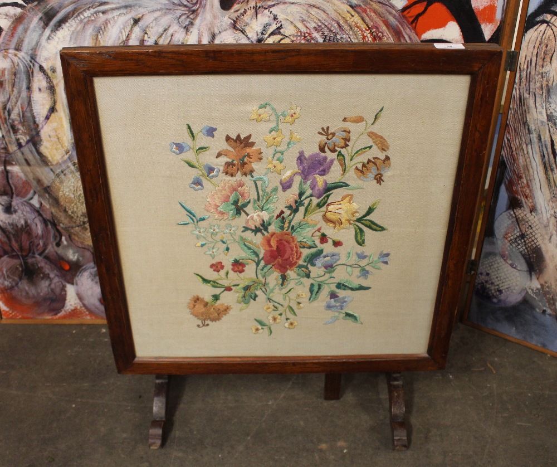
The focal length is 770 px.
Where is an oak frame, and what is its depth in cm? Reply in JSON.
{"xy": [294, 64], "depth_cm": 110.8}
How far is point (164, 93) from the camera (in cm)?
113.0
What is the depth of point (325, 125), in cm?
115.0
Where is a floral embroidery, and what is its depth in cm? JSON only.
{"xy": [286, 227], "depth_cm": 122.0}
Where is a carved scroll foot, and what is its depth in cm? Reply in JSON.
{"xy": [397, 411], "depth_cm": 140.1}
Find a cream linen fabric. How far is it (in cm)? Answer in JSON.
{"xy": [230, 110], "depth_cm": 114.0}
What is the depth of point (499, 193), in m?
1.508
